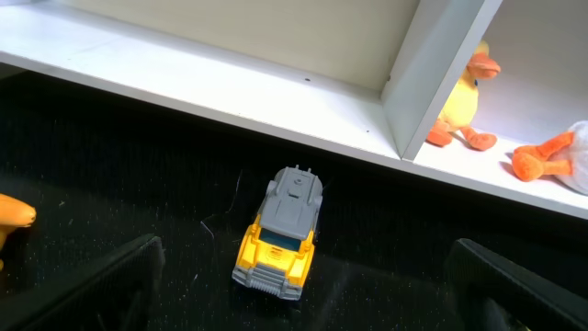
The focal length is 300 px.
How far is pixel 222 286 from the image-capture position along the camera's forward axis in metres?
0.247

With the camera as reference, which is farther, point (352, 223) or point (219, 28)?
point (219, 28)

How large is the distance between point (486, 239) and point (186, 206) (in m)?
0.370

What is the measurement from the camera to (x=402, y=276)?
0.981 ft

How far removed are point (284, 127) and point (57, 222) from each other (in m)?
0.221

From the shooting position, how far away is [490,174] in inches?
12.51

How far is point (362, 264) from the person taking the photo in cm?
30.1

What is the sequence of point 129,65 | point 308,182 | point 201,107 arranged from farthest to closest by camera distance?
point 129,65, point 201,107, point 308,182

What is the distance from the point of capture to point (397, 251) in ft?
1.069

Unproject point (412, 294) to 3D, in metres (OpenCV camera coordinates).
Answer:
(0.119, 0.123, 0.284)

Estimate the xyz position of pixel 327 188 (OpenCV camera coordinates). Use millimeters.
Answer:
(52, 30, 390)

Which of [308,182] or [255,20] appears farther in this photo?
[255,20]

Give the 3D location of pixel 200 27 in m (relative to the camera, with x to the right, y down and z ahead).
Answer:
(-0.130, -0.208, 0.443)

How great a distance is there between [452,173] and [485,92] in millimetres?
161

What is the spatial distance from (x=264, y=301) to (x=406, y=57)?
331 millimetres

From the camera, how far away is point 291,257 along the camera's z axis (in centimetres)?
22.1

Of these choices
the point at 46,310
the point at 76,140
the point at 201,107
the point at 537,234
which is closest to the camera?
the point at 46,310

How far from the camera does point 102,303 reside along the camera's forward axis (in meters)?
0.070

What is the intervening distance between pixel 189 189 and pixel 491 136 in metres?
0.362

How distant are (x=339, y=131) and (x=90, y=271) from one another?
0.904 ft

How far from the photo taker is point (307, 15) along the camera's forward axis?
1.359 feet

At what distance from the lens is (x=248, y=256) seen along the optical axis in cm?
22.0
